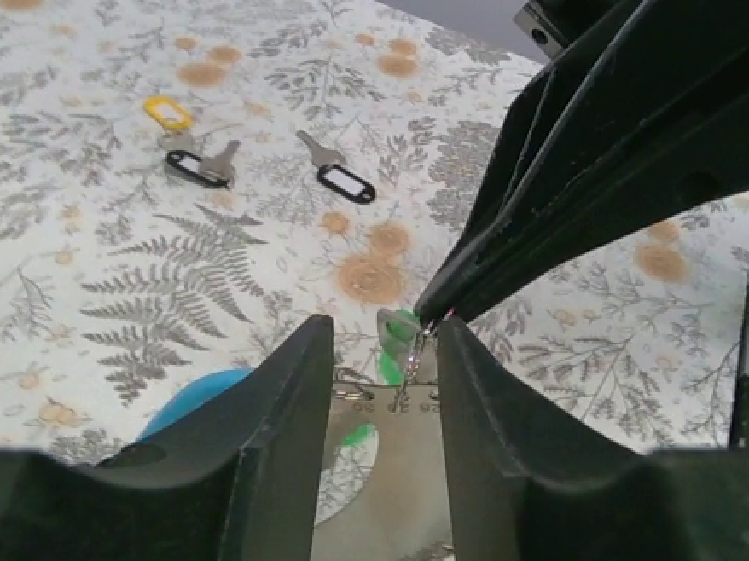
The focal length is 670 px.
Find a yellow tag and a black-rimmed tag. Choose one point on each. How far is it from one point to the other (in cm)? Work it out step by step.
Yellow tag: at (164, 109), depth ≈ 51.7 cm
Black-rimmed tag: at (335, 176), depth ≈ 49.0 cm
Offset across the image ≈ 14.7 cm
Depth offset = 51.7 − 49.0 = 2.7 cm
Straight-line distance = √(offset across the image² + depth offset²) = √(14.7² + 2.7²) = 14.9 cm
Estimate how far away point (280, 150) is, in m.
0.507
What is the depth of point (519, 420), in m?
0.088
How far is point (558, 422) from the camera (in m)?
0.088
